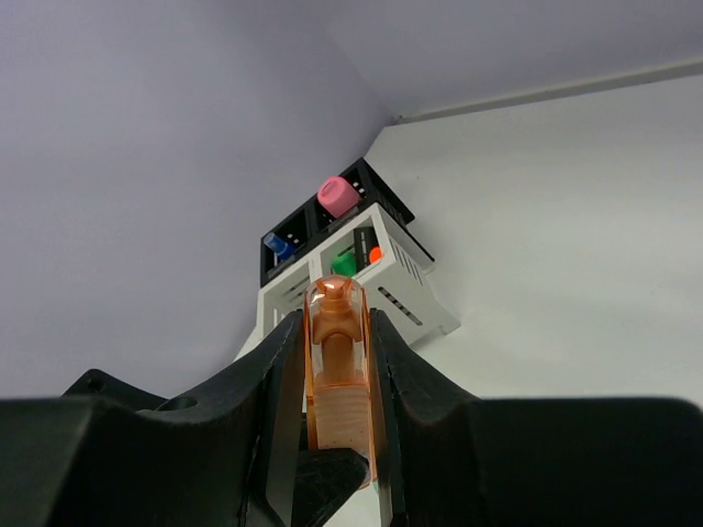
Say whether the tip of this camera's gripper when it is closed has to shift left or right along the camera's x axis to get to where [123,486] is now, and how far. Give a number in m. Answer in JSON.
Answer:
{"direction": "left", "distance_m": 0.016}

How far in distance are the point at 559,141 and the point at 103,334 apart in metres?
0.684

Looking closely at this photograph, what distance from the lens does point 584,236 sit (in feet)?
1.449

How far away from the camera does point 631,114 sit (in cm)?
49.4

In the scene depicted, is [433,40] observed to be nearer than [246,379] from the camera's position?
No

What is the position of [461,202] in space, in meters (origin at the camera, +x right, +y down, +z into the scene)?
(0.148, -0.088, 0.594)

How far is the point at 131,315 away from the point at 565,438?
2.346 feet

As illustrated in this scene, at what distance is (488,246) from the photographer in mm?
517

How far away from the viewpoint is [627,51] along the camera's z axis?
21.04 inches

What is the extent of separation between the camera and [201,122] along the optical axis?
671mm

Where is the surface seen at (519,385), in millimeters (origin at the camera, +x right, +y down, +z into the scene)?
(153, 110, 398)

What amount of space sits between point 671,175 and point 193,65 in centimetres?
63.6

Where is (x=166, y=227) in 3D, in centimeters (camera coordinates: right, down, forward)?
(-28.7, -6.0, 66.2)

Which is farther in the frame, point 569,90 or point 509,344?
point 569,90

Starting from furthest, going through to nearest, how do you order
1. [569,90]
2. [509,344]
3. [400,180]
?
[400,180] > [569,90] > [509,344]

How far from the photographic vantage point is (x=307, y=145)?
784 millimetres

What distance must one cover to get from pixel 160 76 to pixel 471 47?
1.522 ft

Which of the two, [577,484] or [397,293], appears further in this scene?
[397,293]

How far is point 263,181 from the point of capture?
2.446ft

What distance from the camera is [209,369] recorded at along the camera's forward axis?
737 millimetres

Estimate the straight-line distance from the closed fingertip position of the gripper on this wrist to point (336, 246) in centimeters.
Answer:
34.7

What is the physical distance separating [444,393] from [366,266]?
0.384 m

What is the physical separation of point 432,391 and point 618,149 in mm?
507

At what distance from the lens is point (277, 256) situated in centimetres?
55.6

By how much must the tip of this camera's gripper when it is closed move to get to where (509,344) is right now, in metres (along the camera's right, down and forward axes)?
(0.159, 0.058, 0.279)

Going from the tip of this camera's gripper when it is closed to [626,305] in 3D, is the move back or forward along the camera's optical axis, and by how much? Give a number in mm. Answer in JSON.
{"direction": "forward", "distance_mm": 228}

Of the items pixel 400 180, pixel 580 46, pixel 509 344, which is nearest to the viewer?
pixel 509 344
